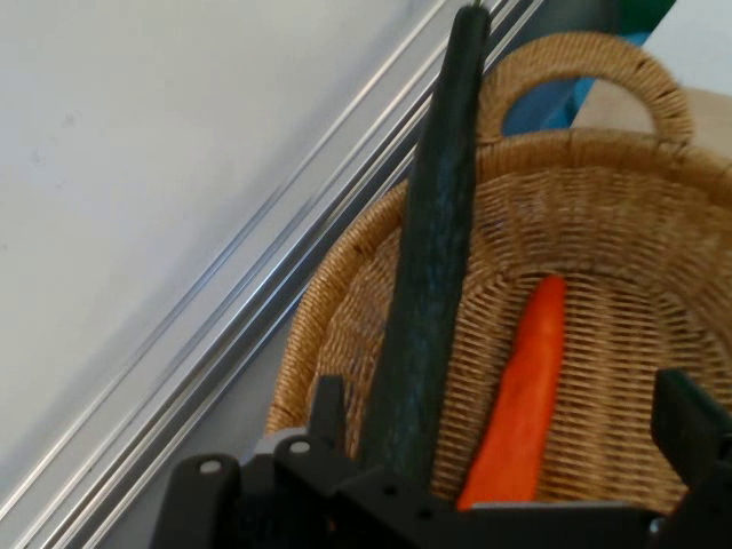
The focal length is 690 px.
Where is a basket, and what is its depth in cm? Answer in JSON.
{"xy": [623, 212], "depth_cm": 37.6}
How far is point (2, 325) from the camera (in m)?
0.437
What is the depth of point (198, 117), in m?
0.478
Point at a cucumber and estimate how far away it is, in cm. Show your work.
Pixel: (400, 428)
Edges: (401, 237), (468, 249)
Span in the image = √((468 - 401)² + (249 - 237)²) = 68 px
Actual span ≈ 3.4 cm
Depth = focal length · actual span / span in the image = 690 · 3.4 / 68 = 34.5 cm
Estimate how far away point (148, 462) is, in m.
0.473
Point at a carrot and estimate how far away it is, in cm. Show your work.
Pixel: (507, 466)
Edges: (500, 389), (553, 408)
Span in the image = √((553 - 500)² + (408 - 389)²) = 56 px
Actual span ≈ 2.7 cm
Depth = focal length · actual span / span in the image = 690 · 2.7 / 56 = 33.3 cm
